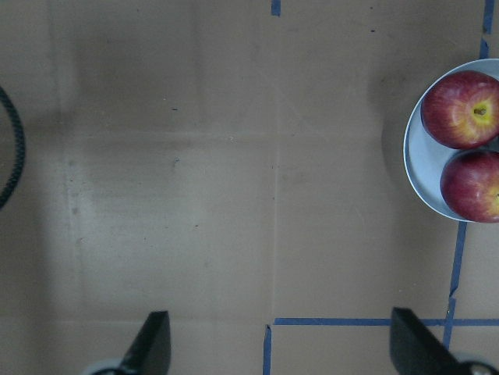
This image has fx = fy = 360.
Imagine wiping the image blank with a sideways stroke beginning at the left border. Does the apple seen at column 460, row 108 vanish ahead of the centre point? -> no
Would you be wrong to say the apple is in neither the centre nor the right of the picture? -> yes
